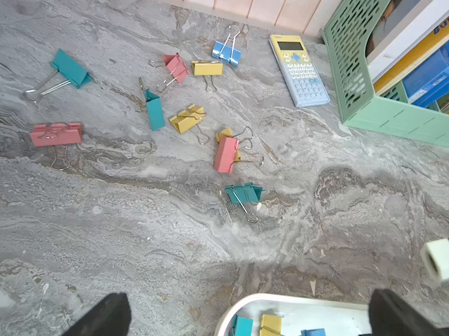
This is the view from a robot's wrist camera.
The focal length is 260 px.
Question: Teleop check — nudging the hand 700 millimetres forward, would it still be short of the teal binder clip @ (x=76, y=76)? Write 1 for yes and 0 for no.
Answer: 0

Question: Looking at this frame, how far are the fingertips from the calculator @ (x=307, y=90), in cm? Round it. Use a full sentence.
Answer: Right now, the calculator @ (x=307, y=90) is 45 centimetres from the gripper tips.

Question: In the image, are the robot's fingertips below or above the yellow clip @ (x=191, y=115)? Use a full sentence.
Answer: The robot's fingertips appear below the yellow clip @ (x=191, y=115) in the image.

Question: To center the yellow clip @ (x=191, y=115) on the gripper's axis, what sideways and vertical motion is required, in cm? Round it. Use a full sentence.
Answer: To line the gripper up with the yellow clip @ (x=191, y=115) in its own frame, it should move 9 centimetres to the left and 4 centimetres down.

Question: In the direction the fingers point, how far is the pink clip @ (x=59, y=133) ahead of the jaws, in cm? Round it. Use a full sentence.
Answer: Ignoring sideways offset, the pink clip @ (x=59, y=133) is ahead of the fingertips along the approach axis by 23 centimetres.

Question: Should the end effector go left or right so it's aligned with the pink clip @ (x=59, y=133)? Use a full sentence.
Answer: From the hand's current position, the pink clip @ (x=59, y=133) is to the left.

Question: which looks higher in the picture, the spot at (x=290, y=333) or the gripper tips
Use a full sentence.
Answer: In the picture, the gripper tips appear higher than the spot at (x=290, y=333).

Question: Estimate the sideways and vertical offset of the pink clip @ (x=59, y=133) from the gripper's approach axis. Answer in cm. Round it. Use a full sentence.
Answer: Aligning the claw with the pink clip @ (x=59, y=133) in the end effector's frame takes 24 centimetres to the left and 3 centimetres down.

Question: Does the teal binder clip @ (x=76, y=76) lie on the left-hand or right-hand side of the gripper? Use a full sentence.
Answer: In the photo, the teal binder clip @ (x=76, y=76) is found to the left of the gripper.

